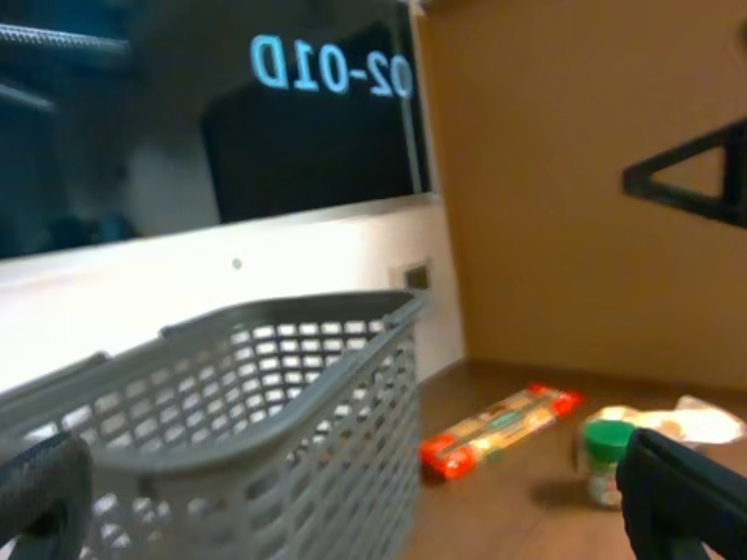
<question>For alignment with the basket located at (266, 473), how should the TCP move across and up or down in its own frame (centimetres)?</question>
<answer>Go 6.3 centimetres left and 16.3 centimetres down.</answer>
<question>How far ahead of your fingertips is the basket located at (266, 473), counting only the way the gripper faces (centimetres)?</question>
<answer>14.9 centimetres from the fingertips.</answer>
